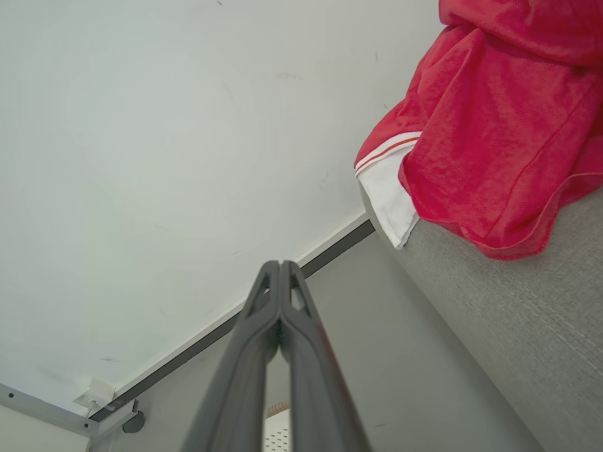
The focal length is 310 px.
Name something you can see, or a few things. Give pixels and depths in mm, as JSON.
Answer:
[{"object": "seat", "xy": [586, 327], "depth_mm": 164}, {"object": "clothing", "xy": [498, 132], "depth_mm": 230}]

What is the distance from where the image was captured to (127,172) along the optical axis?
64.4cm

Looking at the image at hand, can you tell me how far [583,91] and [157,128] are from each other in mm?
633

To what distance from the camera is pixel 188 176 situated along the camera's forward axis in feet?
2.21

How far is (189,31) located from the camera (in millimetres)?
553

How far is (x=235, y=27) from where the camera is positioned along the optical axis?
1.849ft

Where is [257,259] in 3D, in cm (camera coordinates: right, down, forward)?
(-11.9, 8.9, 81.2)

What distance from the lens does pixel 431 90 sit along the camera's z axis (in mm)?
259

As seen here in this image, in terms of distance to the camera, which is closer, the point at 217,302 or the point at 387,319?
the point at 387,319

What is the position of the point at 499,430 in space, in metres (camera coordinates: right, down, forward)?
(0.270, 0.278, 0.401)

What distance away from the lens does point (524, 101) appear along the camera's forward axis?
22.2 cm

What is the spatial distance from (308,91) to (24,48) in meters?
0.51

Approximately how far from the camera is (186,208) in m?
0.71

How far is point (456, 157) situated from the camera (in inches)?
9.55

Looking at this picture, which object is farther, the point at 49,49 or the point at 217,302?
the point at 217,302

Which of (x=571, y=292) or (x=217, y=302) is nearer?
(x=571, y=292)

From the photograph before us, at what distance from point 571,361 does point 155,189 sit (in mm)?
710

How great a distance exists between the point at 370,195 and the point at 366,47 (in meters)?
0.39
